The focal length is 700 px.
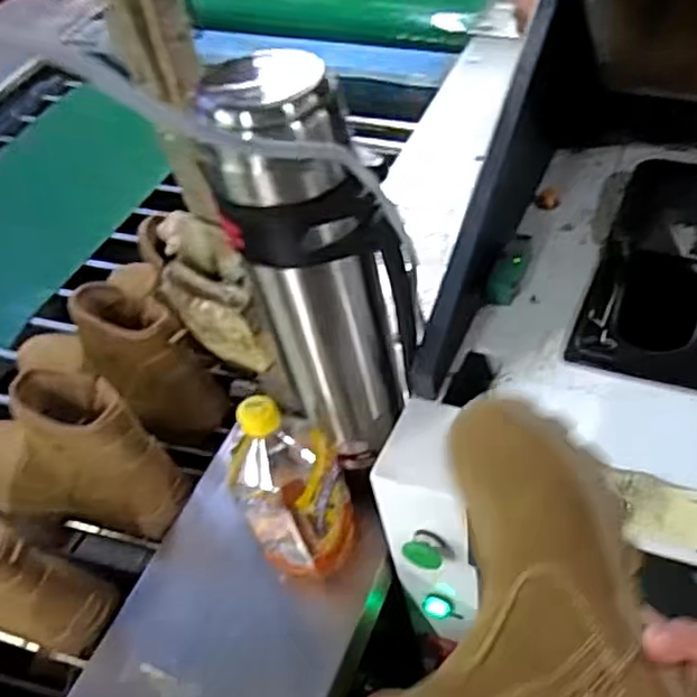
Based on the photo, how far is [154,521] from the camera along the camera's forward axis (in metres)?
0.81

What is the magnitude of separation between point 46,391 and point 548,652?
2.118ft

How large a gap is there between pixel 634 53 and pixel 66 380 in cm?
71.5

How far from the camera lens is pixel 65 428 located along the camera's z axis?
769 mm

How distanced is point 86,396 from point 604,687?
0.67 meters

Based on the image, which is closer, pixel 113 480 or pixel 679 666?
pixel 679 666

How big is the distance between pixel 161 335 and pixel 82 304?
0.10 meters

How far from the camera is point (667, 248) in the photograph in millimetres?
742

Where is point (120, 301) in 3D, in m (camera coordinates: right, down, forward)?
(-0.254, -0.039, 0.907)

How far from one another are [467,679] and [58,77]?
1838 mm

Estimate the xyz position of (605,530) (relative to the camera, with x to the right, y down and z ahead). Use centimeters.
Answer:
(14.1, 9.9, 35.5)

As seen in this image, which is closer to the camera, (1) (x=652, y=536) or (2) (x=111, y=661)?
(1) (x=652, y=536)

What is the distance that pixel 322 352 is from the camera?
67.1 cm

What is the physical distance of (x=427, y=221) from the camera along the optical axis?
111.5cm

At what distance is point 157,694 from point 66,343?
505mm

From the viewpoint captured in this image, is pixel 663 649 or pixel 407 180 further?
pixel 407 180

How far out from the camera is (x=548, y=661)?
30.4 centimetres

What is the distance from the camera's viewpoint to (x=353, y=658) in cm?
66.3

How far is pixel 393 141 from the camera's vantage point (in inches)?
53.58

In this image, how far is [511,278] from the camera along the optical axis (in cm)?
75.1

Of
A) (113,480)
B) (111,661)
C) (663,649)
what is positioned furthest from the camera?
(113,480)

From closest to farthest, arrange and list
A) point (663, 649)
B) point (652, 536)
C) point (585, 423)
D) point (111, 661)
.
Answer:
point (663, 649)
point (652, 536)
point (585, 423)
point (111, 661)

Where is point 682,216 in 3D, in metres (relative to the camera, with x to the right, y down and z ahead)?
(0.378, -0.145, 0.784)
